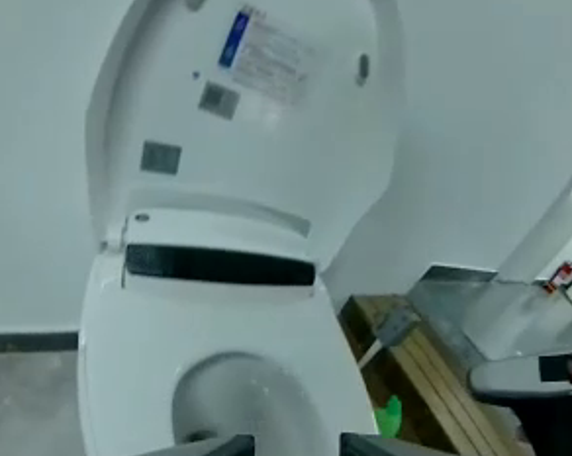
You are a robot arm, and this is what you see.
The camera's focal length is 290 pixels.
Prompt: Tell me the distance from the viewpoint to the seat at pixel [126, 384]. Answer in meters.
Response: approx. 0.29 m

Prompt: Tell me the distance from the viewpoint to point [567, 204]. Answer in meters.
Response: approx. 1.47 m

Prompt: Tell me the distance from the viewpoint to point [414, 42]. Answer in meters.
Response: approx. 0.55 m

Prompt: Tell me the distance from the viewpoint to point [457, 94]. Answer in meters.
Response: approx. 0.68 m

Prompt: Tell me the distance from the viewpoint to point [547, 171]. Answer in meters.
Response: approx. 1.11 m

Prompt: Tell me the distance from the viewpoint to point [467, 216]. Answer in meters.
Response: approx. 1.05 m

